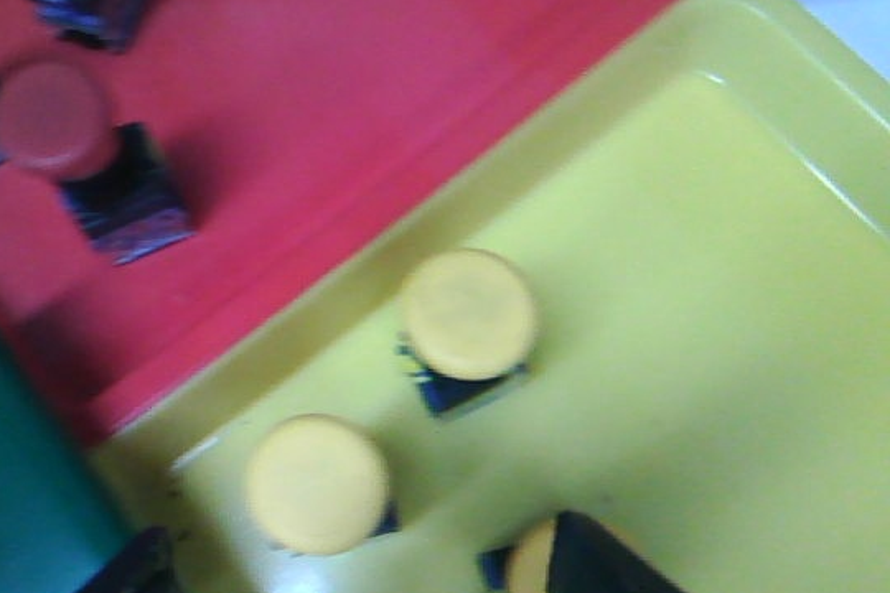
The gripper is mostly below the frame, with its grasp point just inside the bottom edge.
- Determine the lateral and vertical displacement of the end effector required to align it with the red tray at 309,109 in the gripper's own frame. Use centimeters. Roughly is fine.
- You'd move 2 cm to the left and 5 cm up.
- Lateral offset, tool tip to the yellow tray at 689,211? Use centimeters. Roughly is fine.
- Roughly 12 cm to the right.
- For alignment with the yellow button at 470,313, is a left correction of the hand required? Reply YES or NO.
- NO.
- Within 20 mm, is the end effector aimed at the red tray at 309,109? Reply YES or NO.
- NO.
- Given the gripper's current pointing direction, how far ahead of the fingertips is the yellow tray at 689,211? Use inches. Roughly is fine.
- Roughly 8 in.
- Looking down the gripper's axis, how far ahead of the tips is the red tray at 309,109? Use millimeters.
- Close to 247 mm.
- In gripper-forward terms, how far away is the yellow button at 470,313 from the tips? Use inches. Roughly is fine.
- 5 in in the pointing direction.
